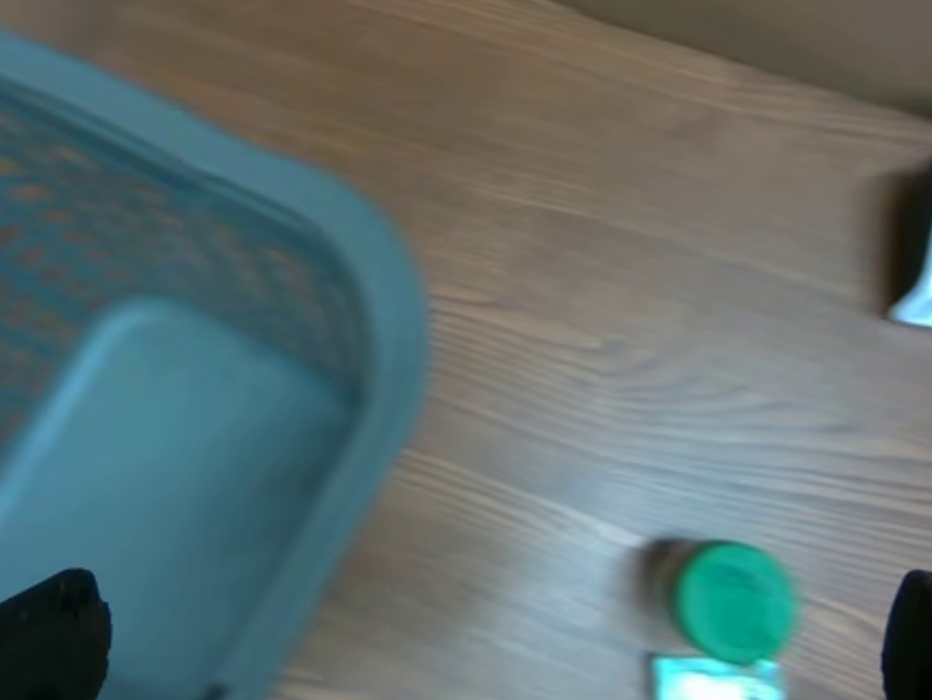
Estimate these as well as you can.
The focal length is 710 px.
Input: If I'm looking through this camera, how far away is the grey basket near [96, 309]? Roughly is fine.
Output: 489 millimetres
Input: Would you mind estimating how wide the green-lidded jar near [733, 603] is? Roughly is fine.
Output: 70 millimetres
Input: Measure how far the grey basket near [96, 309] and the green-lidded jar near [733, 603] are from each other. Roughly is fine.
Output: 450 millimetres
